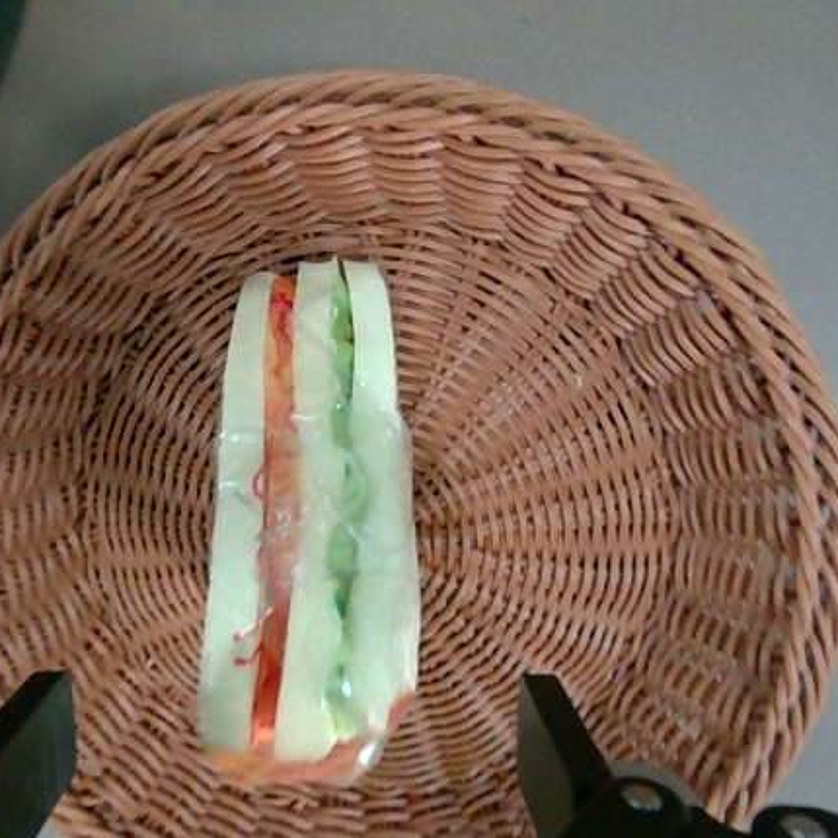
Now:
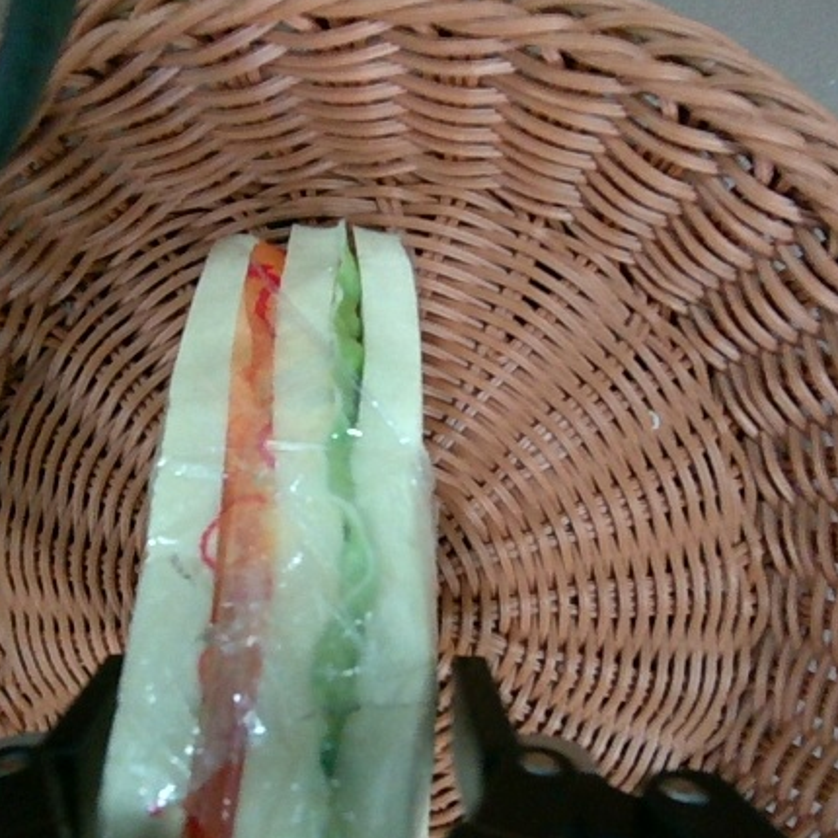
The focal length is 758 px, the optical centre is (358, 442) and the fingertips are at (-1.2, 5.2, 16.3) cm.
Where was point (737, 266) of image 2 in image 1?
[617, 265]
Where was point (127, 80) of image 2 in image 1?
[178, 176]
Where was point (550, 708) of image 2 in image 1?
[520, 602]
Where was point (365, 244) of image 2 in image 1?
[351, 272]
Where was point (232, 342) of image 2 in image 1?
[263, 350]
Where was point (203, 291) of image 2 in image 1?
[240, 316]
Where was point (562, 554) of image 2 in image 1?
[517, 485]
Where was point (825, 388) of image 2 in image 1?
[689, 348]
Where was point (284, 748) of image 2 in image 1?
[313, 597]
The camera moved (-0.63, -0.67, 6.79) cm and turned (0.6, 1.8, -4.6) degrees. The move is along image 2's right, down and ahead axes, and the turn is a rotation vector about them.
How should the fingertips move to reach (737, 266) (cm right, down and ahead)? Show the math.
Match in image 1: (617, 265)
Lens distortion: small
Without the rotation = (617, 265) rotated by (-0.6, -1.8, 4.6) degrees = (603, 295)
Parallax in x = 603 - 737 = -134 px
Pixels from centre = 603 - 358 = 245 px
Depth = (focal length × move right - pixels from centre × move ahead) / parallax = (758 × (-0.63) - 245 × 6.79) / (-134) = (-477.54 - 1663.55) / (-134) = -2141.09 / (-134) = 16.0 cm
Right of the camera = (x - centre x) × depth / focal length = (737 - 358) × 16.0 / 758 = 8.0 cm
Down from the camera = (y - centre y) × depth / focal length = (266 - 442) × 16.0 / 758 = -3.7 cm
From the fingertips = (right, down, depth) - fingertips = (8.0, -3.7, 16.0) - (-1.2, 5.2, 16.3) = (9.2, -8.9, -0.3) cm
Is that point where the fingertips would close? no
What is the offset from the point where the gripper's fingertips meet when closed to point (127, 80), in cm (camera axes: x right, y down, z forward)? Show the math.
Match in image 1: (178, 176)
Lens distortion: small
Without the rotation = (178, 176) rotated by (-0.6, -1.8, 4.6) degrees = (175, 168)
Parallax in y = 168 - 80 = 88 px
Pixels from centre = 168 - 442 = -274 px
Depth = (focal length × move down - pixels from centre × move ahead) / parallax = (758 × (-0.67) - (-274) × 6.79) / 88 = (-507.86 - (-1860.46)) / 88 = 1352.6 / 88 = 15.4 cm
Right of the camera = (x - centre x) × depth / focal length = (127 - 358) × 15.4 / 758 = -4.7 cm
Down from the camera = (y - centre y) × depth / focal length = (80 - 442) × 15.4 / 758 = -7.4 cm
From the fingertips = (right, down, depth) - fingertips = (-4.7, -7.4, 15.4) - (-1.2, 5.2, 16.3) = (-3.5, -12.6, -0.9) cm
Is that point where the fingertips would close? no
